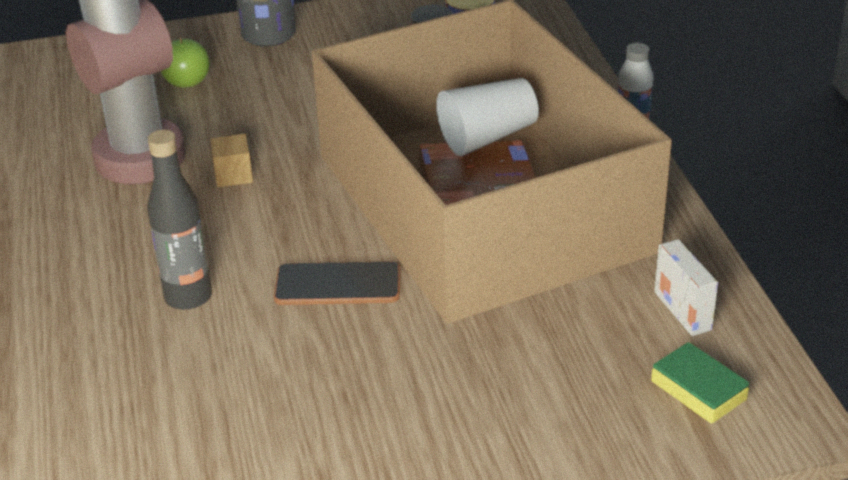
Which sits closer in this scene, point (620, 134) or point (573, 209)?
point (573, 209)

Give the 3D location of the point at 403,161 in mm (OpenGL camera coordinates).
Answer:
(-24, 92, -1642)

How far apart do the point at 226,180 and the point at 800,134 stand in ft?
7.051

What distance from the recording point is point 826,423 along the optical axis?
151.7 centimetres

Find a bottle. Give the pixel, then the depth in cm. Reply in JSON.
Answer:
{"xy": [176, 228], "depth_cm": 162.6}

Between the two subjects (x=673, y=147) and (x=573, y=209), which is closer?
(x=573, y=209)

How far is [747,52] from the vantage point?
3.980 m

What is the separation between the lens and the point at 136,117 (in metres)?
1.880

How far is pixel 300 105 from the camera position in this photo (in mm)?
2065

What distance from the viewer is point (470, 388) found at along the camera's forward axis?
5.173 ft

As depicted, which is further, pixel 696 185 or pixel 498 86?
pixel 696 185

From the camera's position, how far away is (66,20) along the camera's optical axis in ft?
13.947

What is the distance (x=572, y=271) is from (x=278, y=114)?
0.564m

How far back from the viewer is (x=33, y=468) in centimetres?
149.9

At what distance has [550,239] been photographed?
1.664 meters

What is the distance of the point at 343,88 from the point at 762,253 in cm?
173.8

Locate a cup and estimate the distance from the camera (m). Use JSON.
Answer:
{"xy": [485, 113], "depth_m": 1.835}

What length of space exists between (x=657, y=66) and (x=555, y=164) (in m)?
2.105

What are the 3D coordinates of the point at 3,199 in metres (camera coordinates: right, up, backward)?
(-0.570, 0.055, -1.897)
